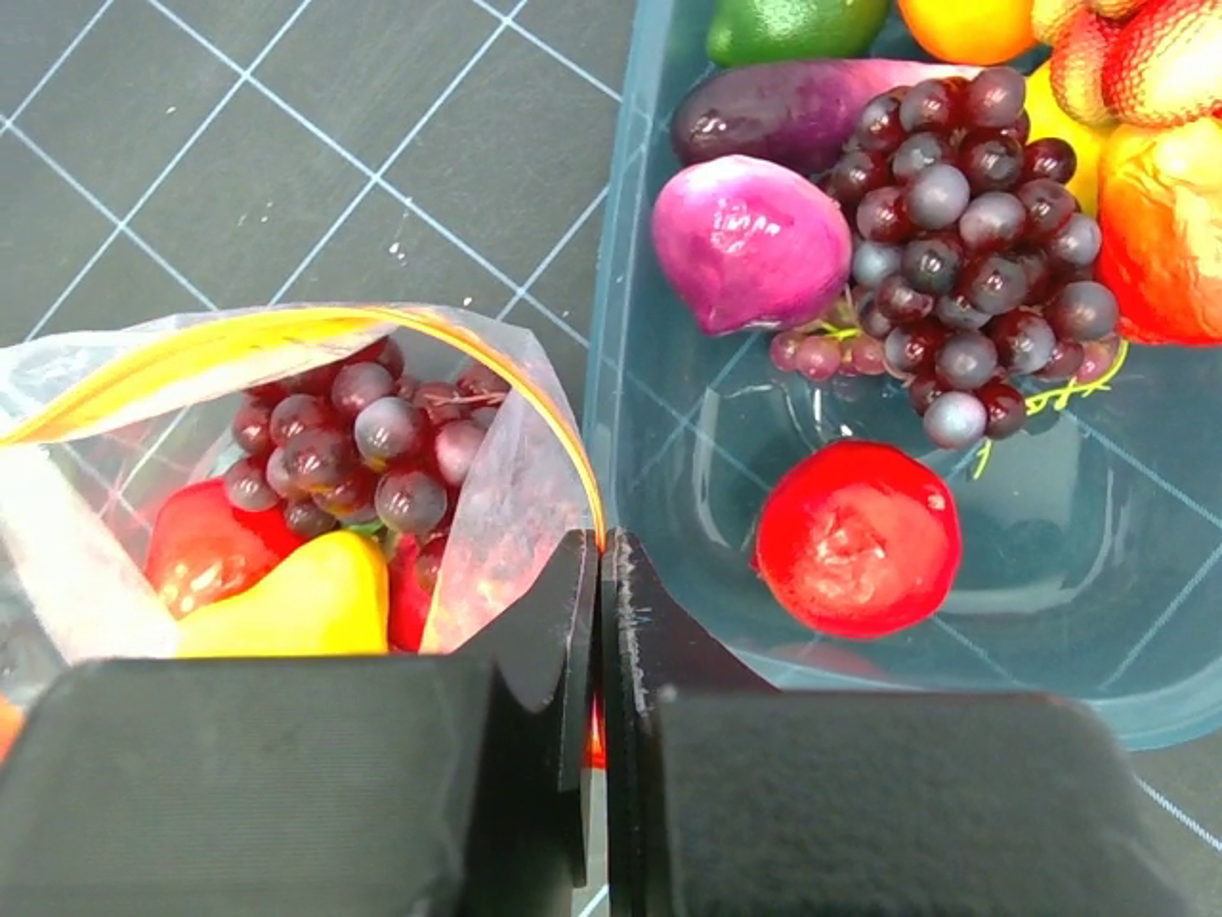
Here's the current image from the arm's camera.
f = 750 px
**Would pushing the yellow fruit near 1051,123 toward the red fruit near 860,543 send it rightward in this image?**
No

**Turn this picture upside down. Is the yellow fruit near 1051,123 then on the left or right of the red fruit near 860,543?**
Left

